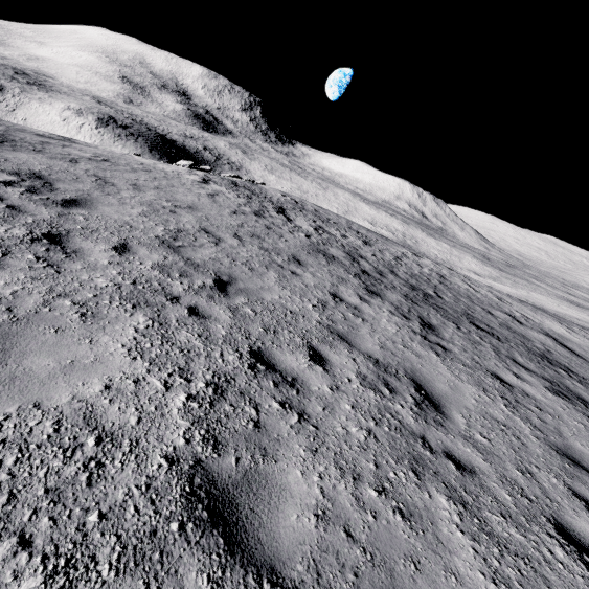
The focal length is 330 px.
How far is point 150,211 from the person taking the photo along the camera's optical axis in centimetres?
907

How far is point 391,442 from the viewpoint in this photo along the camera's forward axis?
4.03 metres

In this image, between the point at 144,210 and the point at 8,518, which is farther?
the point at 144,210

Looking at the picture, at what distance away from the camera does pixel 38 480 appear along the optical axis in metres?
2.31

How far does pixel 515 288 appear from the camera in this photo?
71987 mm

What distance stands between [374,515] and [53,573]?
2354mm

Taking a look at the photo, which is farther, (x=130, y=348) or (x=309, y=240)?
(x=309, y=240)

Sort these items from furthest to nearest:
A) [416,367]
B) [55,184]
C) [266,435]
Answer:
[55,184] → [416,367] → [266,435]

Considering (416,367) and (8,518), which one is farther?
(416,367)

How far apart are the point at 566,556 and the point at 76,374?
5246 mm

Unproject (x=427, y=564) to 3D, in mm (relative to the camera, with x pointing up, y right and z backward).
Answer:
(-2218, 1097, -2736)

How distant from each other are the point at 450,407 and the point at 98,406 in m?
4.94

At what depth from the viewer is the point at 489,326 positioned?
11626 millimetres

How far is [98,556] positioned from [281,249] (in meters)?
9.18

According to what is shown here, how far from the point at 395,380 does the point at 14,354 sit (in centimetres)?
499

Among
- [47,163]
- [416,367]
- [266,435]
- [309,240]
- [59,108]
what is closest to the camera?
[266,435]

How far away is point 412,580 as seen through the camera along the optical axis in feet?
8.44

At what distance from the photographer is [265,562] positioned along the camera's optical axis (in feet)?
7.58

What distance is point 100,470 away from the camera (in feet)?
8.22

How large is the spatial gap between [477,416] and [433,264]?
61.5 ft

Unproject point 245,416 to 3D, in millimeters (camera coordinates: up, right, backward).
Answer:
(-1275, -506, -3508)

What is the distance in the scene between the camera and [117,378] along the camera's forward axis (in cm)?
339

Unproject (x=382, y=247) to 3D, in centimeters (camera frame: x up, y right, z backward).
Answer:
(288, 541, -2033)
